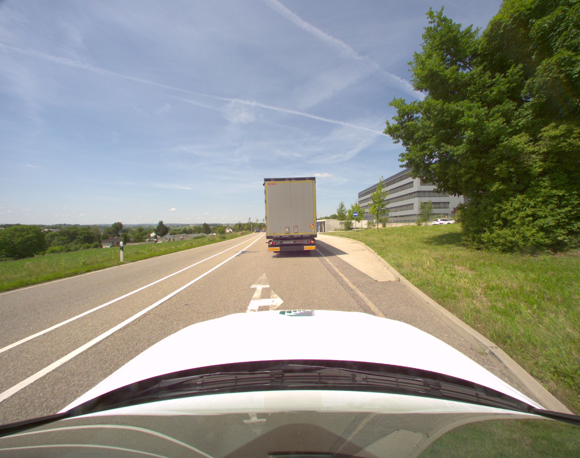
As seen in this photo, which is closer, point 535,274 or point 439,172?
point 535,274

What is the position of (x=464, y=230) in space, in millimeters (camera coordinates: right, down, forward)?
(7692, 132, 9781)

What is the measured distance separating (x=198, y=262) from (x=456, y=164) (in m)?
12.1

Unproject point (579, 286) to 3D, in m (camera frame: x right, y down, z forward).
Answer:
(5.71, 1.16, 4.34)

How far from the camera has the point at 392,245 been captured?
41.1 feet

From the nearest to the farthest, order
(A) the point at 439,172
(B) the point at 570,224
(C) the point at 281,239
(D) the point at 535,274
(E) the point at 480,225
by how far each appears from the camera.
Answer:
(D) the point at 535,274 < (B) the point at 570,224 < (E) the point at 480,225 < (A) the point at 439,172 < (C) the point at 281,239

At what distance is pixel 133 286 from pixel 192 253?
9.19m

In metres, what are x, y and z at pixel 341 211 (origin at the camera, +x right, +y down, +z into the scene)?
(9.33, -3.15, 42.54)

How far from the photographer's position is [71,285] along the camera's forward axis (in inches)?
268

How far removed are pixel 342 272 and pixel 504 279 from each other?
12.8 feet

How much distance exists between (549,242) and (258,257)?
1112 cm

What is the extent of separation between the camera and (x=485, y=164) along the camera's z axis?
8.31 meters

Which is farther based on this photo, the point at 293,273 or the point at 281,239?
the point at 281,239

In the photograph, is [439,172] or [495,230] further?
[439,172]

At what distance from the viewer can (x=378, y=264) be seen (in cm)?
828

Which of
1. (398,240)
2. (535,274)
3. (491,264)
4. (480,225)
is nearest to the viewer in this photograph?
(535,274)

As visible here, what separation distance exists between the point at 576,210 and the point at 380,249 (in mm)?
6864

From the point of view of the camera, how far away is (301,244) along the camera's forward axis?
1167 cm

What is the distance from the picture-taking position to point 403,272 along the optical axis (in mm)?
6059

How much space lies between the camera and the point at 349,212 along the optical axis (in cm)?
3494

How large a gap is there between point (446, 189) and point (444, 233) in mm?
5954

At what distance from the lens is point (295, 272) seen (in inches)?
285

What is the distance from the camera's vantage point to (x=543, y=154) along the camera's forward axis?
7.57m
